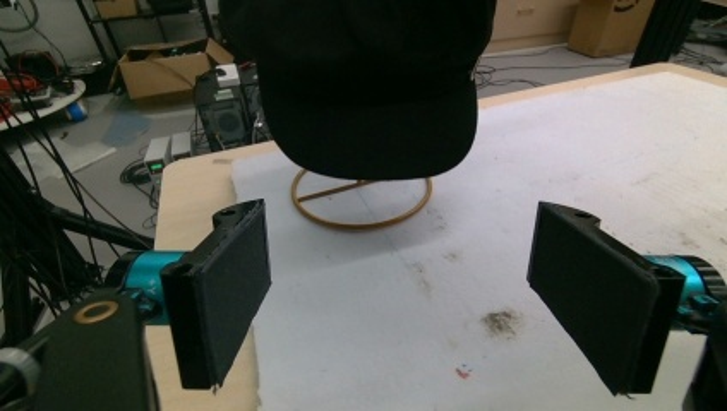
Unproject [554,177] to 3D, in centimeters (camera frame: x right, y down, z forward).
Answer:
(22.1, -3.3, 42.9)

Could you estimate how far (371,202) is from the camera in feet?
1.342

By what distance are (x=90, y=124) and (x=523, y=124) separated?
2.613 metres

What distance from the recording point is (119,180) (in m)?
1.733

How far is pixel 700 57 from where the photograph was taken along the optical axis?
2.556 m

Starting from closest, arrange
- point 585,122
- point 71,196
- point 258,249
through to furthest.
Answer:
point 258,249 → point 585,122 → point 71,196

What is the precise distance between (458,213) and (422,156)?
131 millimetres

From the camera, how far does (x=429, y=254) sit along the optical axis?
13.49 inches

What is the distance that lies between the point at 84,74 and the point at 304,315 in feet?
10.198

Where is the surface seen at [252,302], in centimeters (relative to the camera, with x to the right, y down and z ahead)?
(-2.7, 2.3, 9.0)

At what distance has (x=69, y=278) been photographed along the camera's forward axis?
42.00 inches

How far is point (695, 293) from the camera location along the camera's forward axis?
7.0cm

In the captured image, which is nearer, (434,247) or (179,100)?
(434,247)

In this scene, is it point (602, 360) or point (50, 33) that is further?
point (50, 33)

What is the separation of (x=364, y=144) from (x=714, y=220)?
0.356 meters

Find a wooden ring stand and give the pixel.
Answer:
[359,199]

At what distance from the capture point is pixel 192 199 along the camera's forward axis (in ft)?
1.509

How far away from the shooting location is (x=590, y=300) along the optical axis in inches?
3.10
